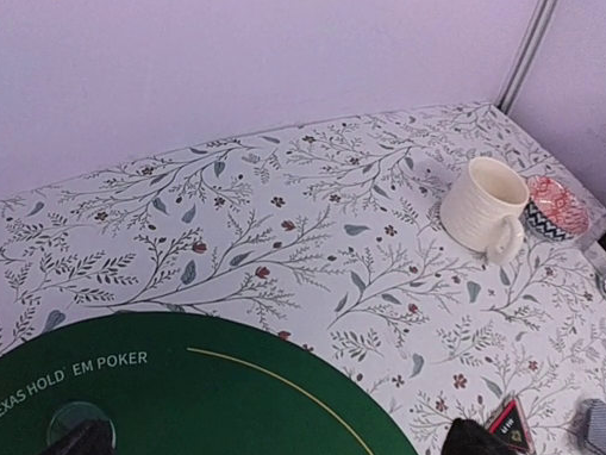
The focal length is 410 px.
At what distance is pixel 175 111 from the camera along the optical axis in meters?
0.486

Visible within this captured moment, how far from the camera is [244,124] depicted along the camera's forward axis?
559mm

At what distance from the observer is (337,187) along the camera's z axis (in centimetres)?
52.7

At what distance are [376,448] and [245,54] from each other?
0.460 metres

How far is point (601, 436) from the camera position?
0.310 meters

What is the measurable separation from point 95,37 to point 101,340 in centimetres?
31.3

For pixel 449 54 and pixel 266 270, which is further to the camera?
pixel 449 54

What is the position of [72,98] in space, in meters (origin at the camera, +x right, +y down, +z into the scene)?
(-0.260, -0.150, 0.395)

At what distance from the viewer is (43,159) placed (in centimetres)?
42.4

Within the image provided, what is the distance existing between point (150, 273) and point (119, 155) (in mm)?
187

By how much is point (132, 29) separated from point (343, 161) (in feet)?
1.079

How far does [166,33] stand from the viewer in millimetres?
405

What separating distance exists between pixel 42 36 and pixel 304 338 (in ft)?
1.342

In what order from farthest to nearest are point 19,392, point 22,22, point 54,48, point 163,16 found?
point 163,16 → point 54,48 → point 22,22 → point 19,392

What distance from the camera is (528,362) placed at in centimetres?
39.1

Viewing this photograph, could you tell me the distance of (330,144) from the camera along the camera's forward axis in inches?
23.22

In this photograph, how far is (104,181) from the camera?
0.469 meters

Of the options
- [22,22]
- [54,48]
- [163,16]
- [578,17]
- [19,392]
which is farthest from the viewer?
[578,17]

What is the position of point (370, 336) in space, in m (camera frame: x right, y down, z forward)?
(0.068, 0.107, 0.388)

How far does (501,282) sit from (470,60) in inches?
18.12

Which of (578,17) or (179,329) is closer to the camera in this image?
(179,329)

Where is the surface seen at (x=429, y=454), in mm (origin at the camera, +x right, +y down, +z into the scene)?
(116, 200, 312)

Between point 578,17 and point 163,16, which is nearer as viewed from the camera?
point 163,16
